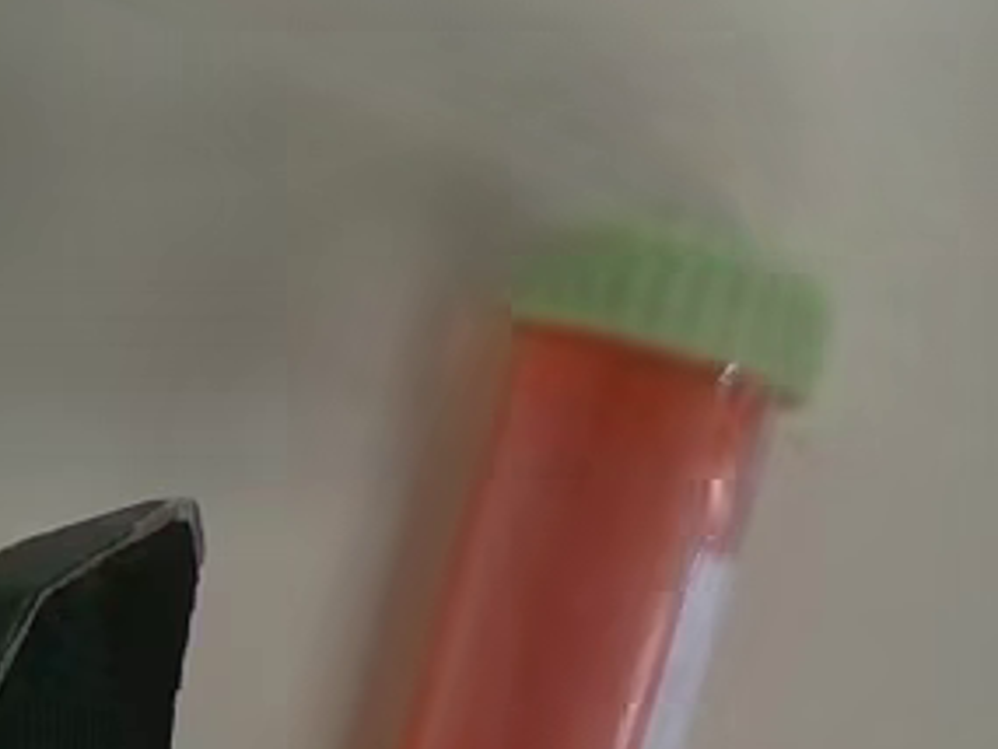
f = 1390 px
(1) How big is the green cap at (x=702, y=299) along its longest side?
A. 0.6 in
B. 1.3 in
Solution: B
